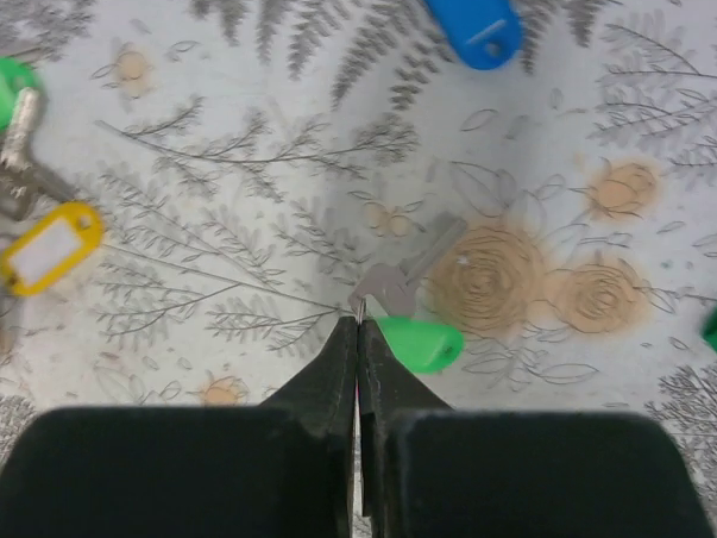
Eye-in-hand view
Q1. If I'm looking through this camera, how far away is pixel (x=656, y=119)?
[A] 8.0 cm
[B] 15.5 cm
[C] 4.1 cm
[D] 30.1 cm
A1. B

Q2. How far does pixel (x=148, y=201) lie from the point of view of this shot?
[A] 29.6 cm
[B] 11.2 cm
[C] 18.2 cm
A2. C

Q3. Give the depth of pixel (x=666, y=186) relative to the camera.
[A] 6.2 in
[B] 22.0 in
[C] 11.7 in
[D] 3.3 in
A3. A

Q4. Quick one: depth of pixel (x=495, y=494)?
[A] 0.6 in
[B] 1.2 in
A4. B

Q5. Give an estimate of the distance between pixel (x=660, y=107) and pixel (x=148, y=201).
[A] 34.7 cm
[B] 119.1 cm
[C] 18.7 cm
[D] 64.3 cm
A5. C

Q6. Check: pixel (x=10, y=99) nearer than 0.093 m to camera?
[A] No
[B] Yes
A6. A

